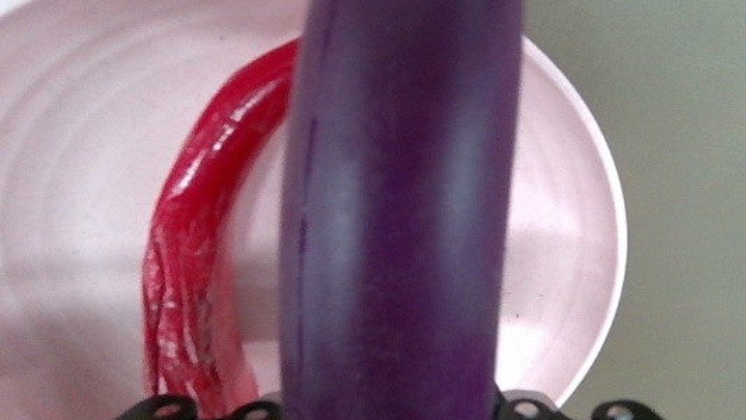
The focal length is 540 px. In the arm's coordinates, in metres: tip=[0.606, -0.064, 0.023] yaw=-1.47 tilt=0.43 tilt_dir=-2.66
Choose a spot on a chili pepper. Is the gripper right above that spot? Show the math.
Chili pepper: at (198, 255)
Where the gripper would land: (405, 284)
Gap right in the image ≈ -0.057 m
Gap up in the image ≈ 0.041 m
Image right, in the arm's axes = (cos(yaw), sin(yaw)) = (cos(-1.47), sin(-1.47)) = (0.101, -0.995)
Image up, in the arm's axes = (-sin(yaw), cos(yaw)) = (0.995, 0.101)
Move = gap right × image right + gap up × image up = -0.057 × (0.101, -0.995) + 0.041 × (0.995, 0.101) = (0.035, 0.061) m
New position = tip + move = (0.606, -0.064) + (0.035, 0.061) = (0.641, -0.003) m
Length of the move = √(0.035² + 0.061²) = 0.070 m
Lined up (within 0.02 m)? 0.070 ≥ 0.02, so no
